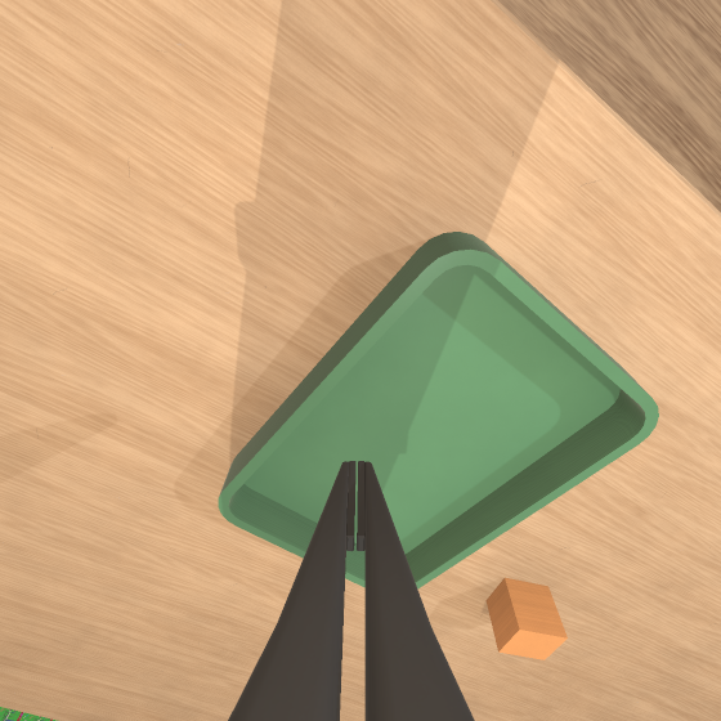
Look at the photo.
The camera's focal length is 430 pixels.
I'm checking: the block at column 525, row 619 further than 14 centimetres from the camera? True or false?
True
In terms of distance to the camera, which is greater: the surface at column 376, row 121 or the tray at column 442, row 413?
The tray at column 442, row 413
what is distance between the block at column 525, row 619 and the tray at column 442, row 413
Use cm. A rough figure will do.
19 centimetres
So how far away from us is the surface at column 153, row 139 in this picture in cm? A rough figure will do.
18 centimetres
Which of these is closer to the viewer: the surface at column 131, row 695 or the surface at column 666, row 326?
The surface at column 666, row 326
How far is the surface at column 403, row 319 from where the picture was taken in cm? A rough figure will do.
22 centimetres
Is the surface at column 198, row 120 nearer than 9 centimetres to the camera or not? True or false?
False
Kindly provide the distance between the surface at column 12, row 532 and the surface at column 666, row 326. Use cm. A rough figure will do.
46 centimetres
